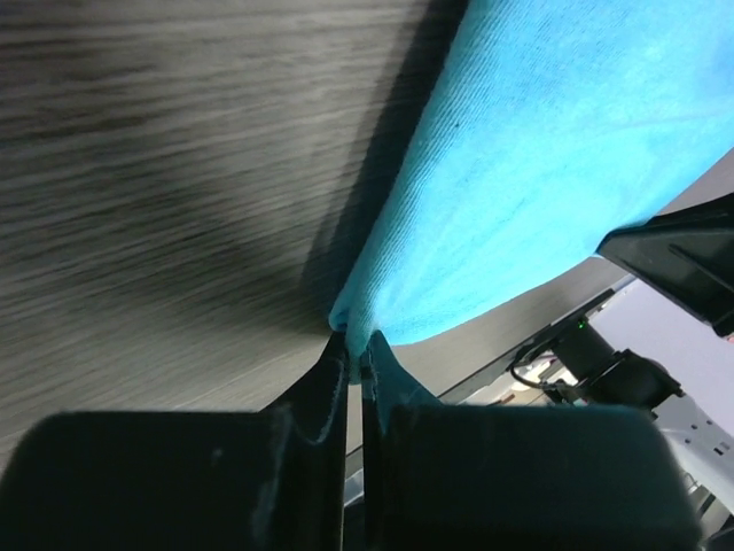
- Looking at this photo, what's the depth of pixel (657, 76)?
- 12.0 centimeters.
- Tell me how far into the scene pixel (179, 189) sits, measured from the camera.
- 6.7 centimeters.
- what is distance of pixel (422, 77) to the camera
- 7.9 centimeters.
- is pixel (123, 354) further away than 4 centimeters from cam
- Yes.
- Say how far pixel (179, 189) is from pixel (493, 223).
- 9.6 centimeters.
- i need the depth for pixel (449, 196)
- 10.6 centimeters.
